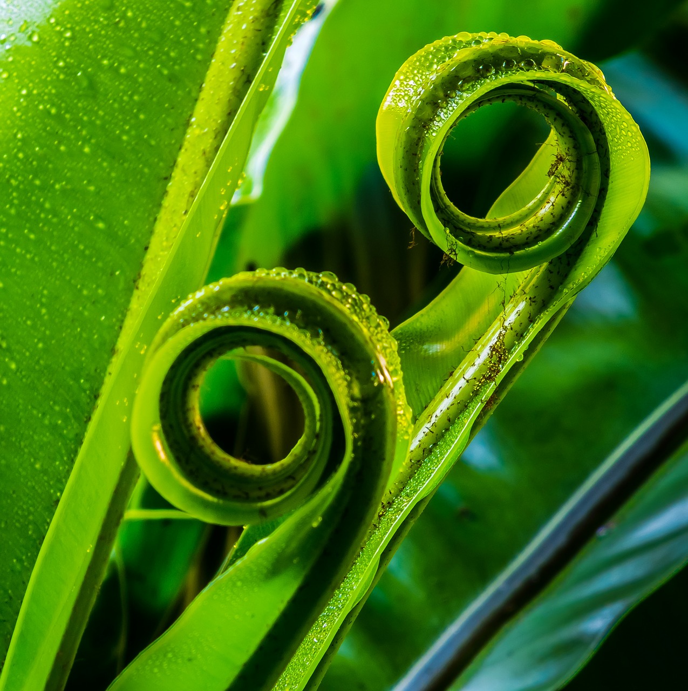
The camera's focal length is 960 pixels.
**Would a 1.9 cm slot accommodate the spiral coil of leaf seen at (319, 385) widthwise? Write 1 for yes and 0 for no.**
0

